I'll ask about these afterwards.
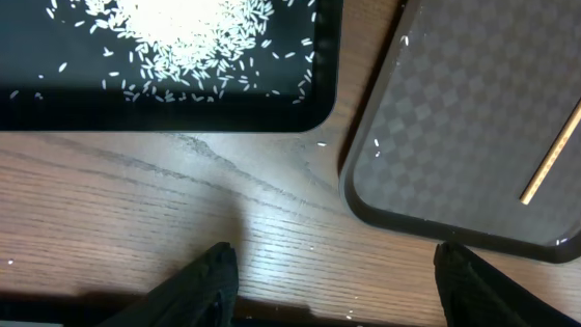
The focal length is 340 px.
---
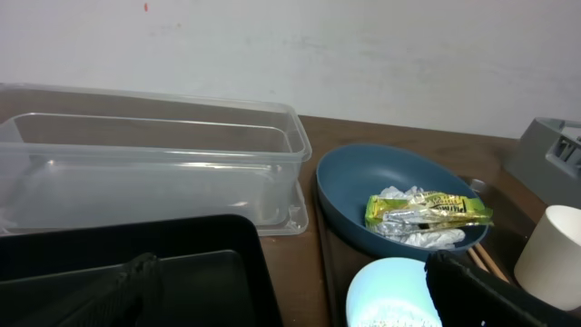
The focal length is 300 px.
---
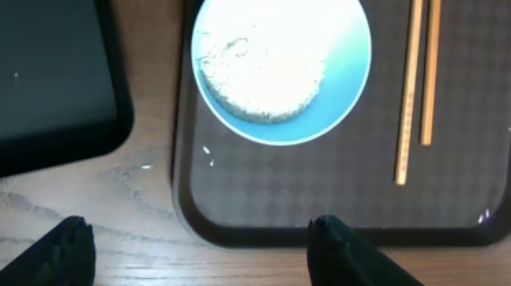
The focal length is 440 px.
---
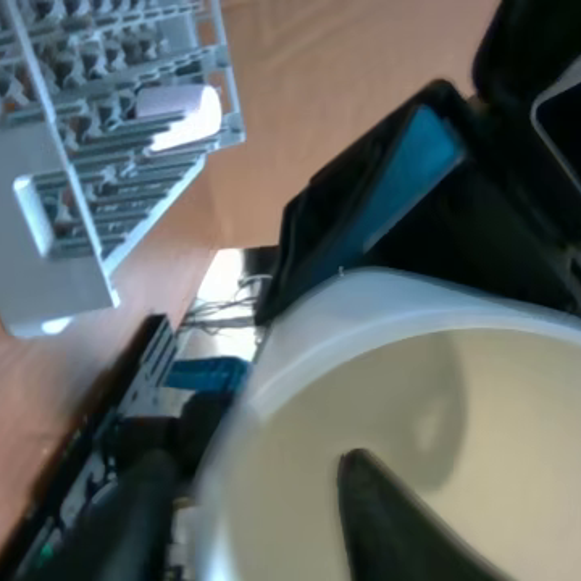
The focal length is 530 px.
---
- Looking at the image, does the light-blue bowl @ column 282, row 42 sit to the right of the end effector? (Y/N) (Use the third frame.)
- Y
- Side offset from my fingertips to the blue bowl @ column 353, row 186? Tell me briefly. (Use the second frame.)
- 8.4 centimetres to the right.
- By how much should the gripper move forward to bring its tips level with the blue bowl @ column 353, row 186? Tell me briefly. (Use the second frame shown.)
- 28.5 centimetres ahead.
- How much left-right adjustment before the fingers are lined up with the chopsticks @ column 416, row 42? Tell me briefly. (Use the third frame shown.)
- Something like 17.1 centimetres to the right.
